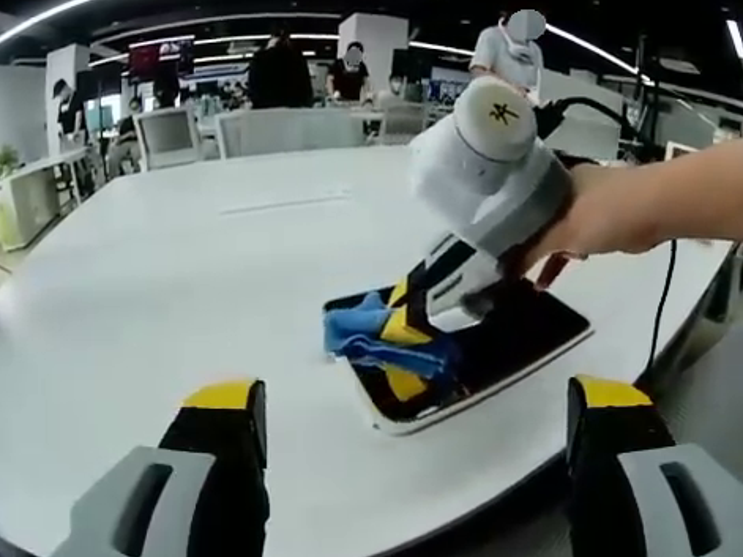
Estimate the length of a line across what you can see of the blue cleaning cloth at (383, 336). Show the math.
Real size ~ 10.9 cm
Endpoints: (329, 311), (452, 368)
Size in pixels = sqrt((452 - 329)**2 + (368 - 311)**2) = 136 px
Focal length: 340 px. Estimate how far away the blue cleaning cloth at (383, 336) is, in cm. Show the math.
Depth = focal length * real size / size in pixels = 340 * 10.9 / 136 = 27.2 cm
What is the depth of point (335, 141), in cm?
126.5
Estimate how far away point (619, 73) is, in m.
4.77
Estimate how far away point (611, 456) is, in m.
0.06
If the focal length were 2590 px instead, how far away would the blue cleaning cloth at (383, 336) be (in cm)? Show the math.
Depth = focal length * real size / size in pixels = 2590 * 10.9 / 136 = 207.6 cm
